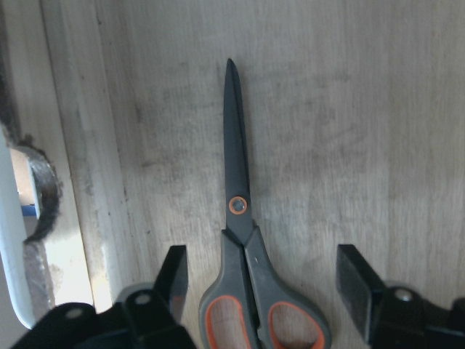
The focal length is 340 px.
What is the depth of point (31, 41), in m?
0.14
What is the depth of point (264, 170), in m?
0.20
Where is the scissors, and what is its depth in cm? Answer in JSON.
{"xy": [248, 281], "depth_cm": 19.9}
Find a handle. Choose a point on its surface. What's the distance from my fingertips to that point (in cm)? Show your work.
Where the fingertips would meet: pixel (262, 255), depth ≈ 15.9 cm
Handle: pixel (231, 286), depth ≈ 19.9 cm
Ahead = object depth − fingertip depth = 19.9 − 15.9 = 4.0 cm
Right of the fingertips ≈ -1.5 cm
Down from the fingertips ≈ 2.8 cm
Distance = √(ahead² + right² + down²) = √(4.0² + (-1.5)² + 2.8²) = 5.1 cm
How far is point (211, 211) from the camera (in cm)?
20.3
